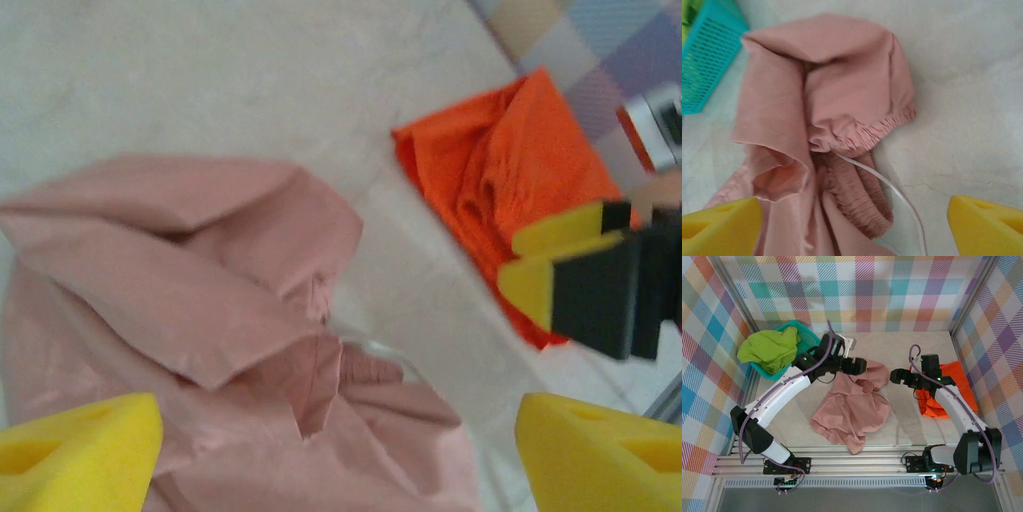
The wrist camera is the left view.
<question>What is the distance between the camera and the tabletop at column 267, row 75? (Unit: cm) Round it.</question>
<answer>approximately 47 cm</answer>
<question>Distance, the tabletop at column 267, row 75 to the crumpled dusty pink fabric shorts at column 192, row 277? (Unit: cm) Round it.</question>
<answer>approximately 30 cm</answer>
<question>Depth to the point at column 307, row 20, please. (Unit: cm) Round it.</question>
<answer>approximately 51 cm</answer>
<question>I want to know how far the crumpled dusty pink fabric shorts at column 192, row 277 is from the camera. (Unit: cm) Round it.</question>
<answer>approximately 26 cm</answer>
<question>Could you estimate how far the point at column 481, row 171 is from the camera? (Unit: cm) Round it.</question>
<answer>approximately 47 cm</answer>
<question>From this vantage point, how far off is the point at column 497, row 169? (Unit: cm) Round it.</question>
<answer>approximately 45 cm</answer>
